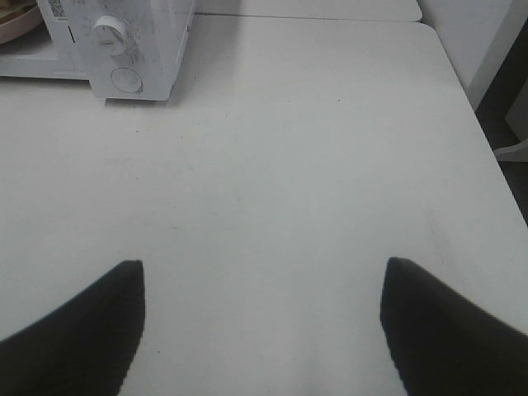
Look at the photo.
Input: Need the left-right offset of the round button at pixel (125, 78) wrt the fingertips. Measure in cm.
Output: left: 15.6
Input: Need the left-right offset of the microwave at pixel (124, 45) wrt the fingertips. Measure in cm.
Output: left: 14.1
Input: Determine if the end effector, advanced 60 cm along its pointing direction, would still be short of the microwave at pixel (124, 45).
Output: No
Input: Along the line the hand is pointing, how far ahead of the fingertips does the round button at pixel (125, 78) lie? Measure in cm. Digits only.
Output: 40.8
